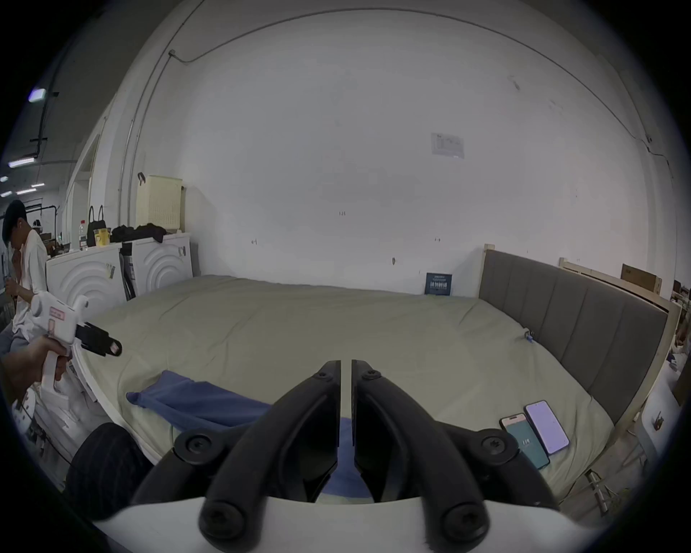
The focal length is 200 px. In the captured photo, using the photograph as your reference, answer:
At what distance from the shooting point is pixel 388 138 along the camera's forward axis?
1088 millimetres

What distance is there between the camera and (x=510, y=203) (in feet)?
3.411

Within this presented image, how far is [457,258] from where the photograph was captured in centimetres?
119.0

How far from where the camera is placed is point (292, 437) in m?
0.050

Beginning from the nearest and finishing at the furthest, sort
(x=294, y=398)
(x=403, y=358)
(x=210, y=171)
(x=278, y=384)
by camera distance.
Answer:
(x=294, y=398) < (x=278, y=384) < (x=403, y=358) < (x=210, y=171)

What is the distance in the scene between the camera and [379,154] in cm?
112.4

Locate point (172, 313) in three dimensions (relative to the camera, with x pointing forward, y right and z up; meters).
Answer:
(0.688, -0.774, -0.164)

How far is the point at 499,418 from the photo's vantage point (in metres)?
0.297

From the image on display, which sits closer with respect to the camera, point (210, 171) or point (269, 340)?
point (269, 340)

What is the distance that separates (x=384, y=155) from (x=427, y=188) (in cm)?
33.5

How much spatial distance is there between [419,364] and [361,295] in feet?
2.040

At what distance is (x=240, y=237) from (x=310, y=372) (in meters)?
1.256

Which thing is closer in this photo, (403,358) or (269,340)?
(403,358)

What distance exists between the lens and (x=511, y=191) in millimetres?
1020

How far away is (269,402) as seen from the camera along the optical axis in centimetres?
37.0

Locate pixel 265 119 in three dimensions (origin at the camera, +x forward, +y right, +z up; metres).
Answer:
(1.156, -0.603, 1.176)

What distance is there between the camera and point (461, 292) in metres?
1.230

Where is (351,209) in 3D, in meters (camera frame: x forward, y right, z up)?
(1.228, 0.036, 0.418)

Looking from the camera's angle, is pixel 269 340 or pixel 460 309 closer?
pixel 269 340

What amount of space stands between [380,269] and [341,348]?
76.9cm

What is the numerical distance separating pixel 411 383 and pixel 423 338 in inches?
9.35

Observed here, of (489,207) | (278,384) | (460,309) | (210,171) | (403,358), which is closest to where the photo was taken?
(278,384)

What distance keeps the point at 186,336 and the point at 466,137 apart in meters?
1.828
